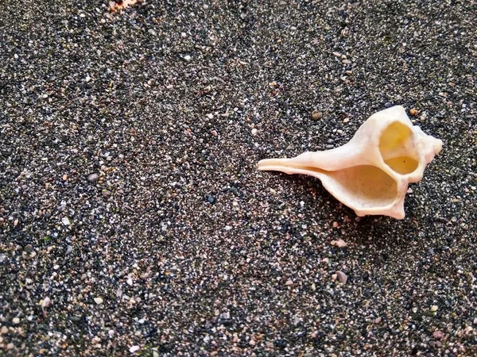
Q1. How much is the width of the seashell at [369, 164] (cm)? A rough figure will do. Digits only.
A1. 3

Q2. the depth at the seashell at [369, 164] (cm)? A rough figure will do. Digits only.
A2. 24

